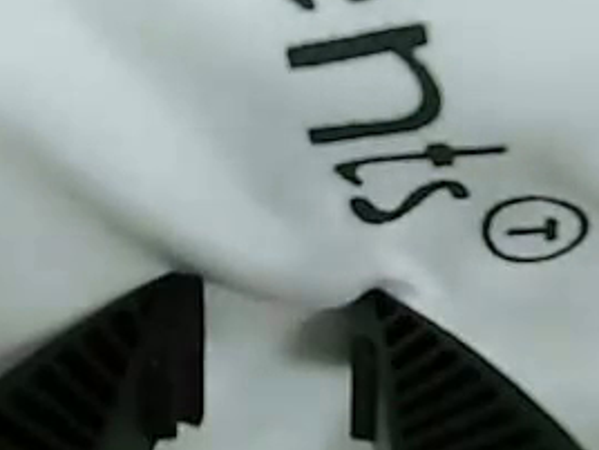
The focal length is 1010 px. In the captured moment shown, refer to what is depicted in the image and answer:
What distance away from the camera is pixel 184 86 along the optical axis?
125mm

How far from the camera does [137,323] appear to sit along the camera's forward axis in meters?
0.130

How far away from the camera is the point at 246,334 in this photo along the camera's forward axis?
154mm

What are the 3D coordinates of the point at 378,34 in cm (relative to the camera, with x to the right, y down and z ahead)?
(1.0, -2.3, 12.3)

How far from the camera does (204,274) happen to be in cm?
14.2

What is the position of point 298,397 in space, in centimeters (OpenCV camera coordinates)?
(0.0, 2.7, 16.4)

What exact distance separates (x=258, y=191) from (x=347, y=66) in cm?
2.2

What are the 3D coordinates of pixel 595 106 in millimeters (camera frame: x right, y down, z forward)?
(38, -15, 132)

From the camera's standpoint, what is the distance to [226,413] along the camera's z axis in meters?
0.164

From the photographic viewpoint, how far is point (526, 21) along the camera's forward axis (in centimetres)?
12.4

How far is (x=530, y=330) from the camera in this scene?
161 millimetres

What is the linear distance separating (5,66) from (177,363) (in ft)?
0.146

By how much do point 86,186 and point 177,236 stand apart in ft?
0.049

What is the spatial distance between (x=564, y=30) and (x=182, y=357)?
65 mm

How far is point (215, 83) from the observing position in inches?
4.92

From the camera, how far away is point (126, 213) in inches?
5.25

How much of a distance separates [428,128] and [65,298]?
0.181ft

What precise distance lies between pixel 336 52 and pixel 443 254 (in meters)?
0.039
